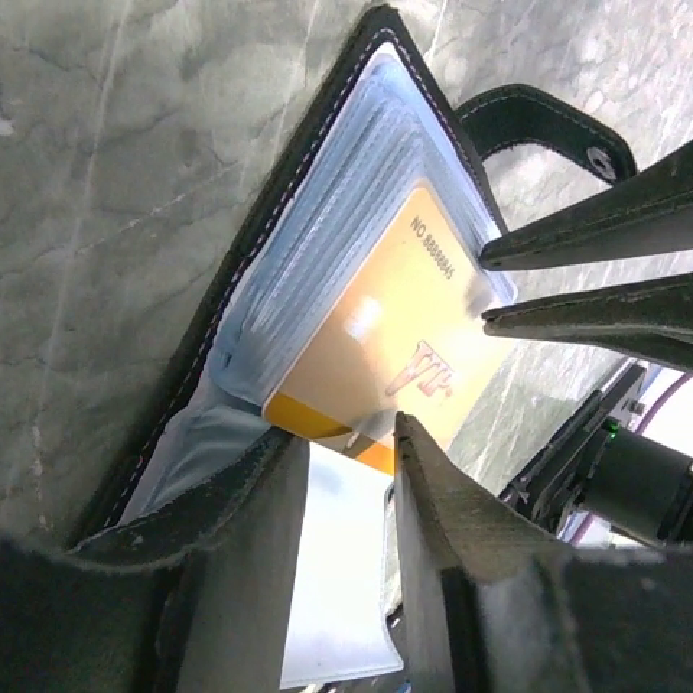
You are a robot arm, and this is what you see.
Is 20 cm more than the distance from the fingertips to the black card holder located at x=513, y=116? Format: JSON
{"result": true}
